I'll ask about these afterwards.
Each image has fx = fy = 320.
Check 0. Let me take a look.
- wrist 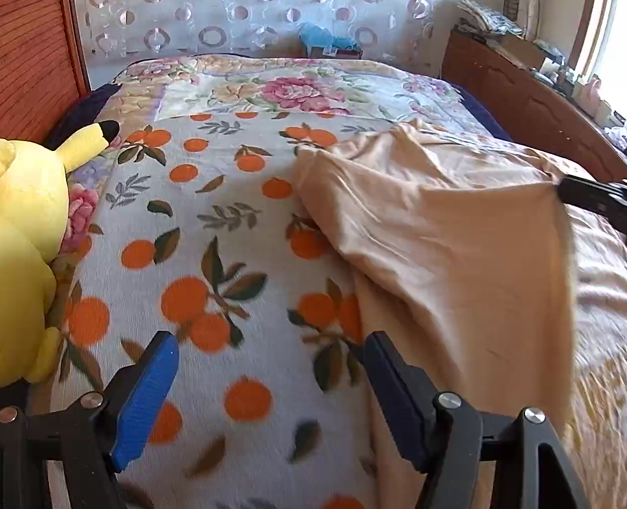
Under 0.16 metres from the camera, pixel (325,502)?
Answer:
yes
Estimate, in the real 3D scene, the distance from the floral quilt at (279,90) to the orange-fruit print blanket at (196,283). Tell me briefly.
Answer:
Roughly 0.920 metres.
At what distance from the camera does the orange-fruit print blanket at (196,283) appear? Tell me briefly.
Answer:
Its depth is about 0.157 metres.
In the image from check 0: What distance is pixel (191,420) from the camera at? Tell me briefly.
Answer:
Somewhere near 0.116 metres.
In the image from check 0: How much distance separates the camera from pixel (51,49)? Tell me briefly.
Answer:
Estimated at 0.511 metres.
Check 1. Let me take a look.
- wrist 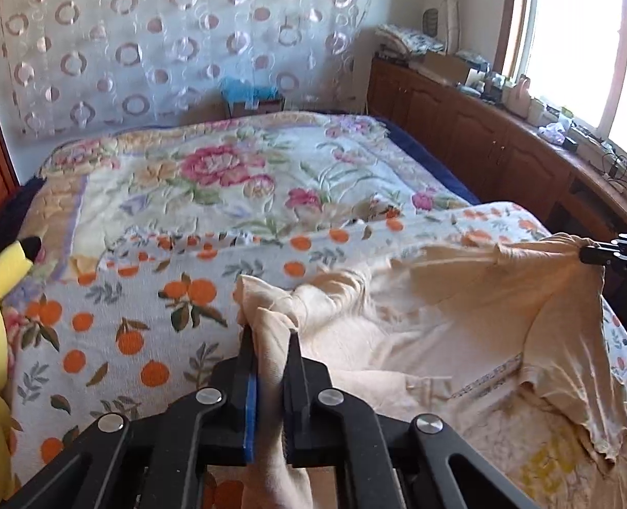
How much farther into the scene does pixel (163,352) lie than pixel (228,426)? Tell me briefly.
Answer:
Pixel (163,352) is 0.136 metres farther back.
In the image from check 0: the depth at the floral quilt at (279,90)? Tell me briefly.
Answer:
Around 0.907 metres.
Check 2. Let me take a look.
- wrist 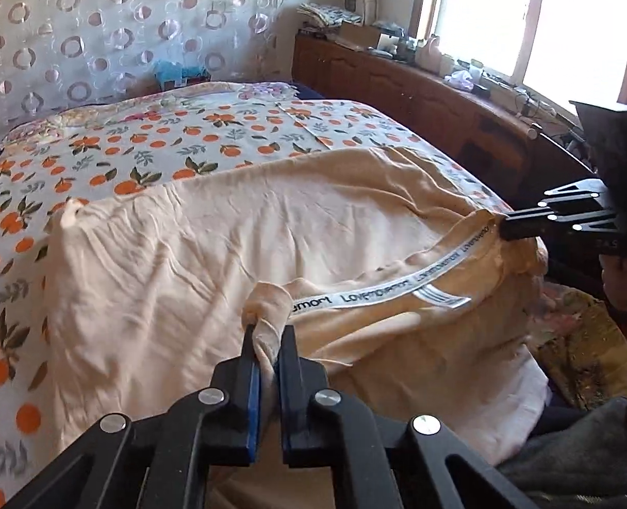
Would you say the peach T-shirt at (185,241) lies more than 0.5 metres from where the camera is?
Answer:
no
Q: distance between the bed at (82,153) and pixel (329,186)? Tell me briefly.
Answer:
approx 0.317 metres
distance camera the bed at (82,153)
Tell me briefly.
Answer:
Close to 0.317 metres.
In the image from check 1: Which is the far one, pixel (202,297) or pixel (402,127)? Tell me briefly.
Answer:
Pixel (402,127) is more distant.
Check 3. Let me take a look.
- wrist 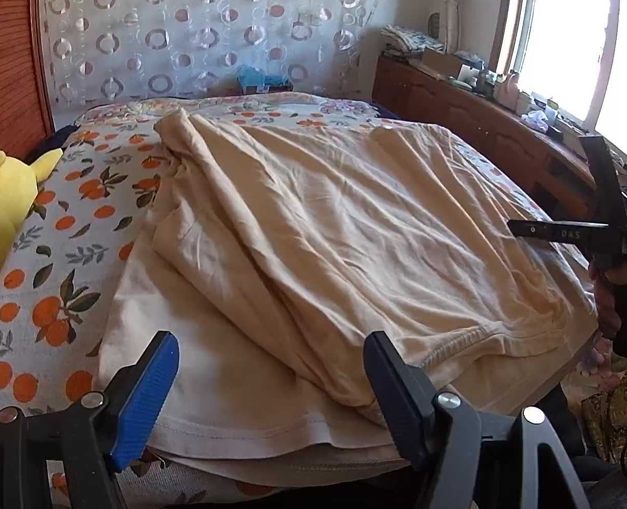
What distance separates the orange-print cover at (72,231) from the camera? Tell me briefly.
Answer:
I'd estimate 0.218 metres.
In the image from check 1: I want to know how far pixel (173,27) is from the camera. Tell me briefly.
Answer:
I'd estimate 1.285 metres.
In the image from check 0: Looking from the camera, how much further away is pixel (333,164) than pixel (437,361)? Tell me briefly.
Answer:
Around 0.037 metres, I think.
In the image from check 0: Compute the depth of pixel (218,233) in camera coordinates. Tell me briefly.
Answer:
It's about 0.179 metres away.
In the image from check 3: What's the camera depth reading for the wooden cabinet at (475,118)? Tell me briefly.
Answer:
1.456 metres from the camera.
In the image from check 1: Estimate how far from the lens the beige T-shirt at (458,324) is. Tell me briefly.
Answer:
That's 0.254 metres.
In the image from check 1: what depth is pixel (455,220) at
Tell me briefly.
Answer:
I'd estimate 0.386 metres.
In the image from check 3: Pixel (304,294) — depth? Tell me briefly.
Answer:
Looks like 0.176 metres.
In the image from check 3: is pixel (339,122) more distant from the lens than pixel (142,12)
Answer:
no
